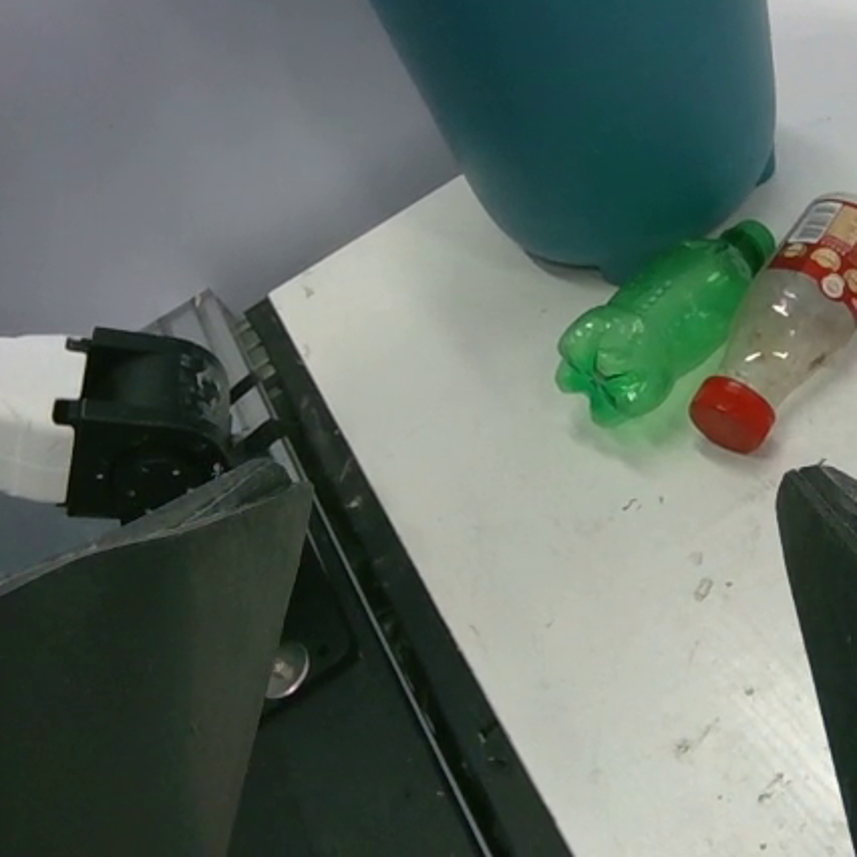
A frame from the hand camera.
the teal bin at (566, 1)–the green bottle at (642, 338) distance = 16.3 centimeters
